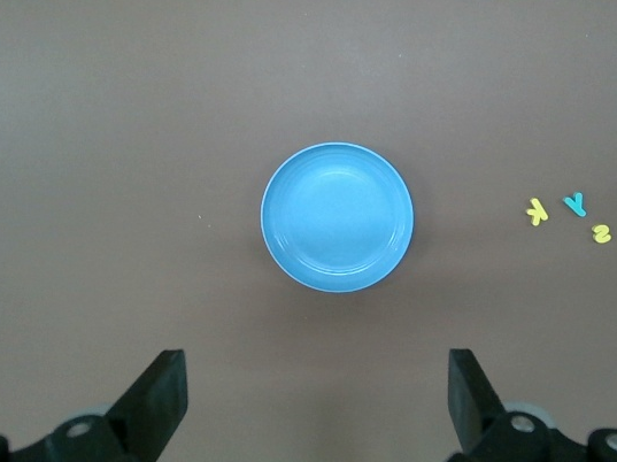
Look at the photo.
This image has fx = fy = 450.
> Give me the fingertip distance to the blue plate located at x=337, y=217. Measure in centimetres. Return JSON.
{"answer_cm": 43.2}
